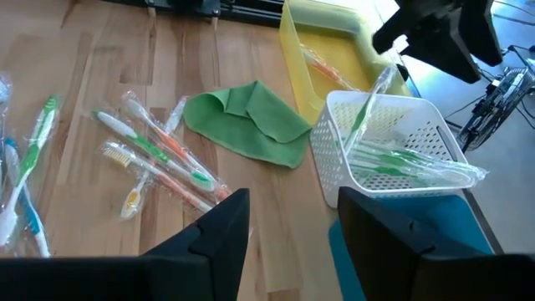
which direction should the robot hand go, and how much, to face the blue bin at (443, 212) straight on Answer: Right by 22.6 centimetres and down by 15.7 centimetres
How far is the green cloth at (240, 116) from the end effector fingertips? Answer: 30.5 centimetres
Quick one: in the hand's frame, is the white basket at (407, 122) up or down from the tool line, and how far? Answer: Down by 5.8 centimetres
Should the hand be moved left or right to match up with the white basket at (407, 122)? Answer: Right
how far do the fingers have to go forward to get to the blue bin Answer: 22.5 centimetres
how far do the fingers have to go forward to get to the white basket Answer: 33.7 centimetres
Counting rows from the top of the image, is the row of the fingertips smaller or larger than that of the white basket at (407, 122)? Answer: Larger
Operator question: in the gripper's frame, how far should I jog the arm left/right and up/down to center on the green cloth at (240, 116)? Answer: Left by 5.9 centimetres and down by 3.9 centimetres
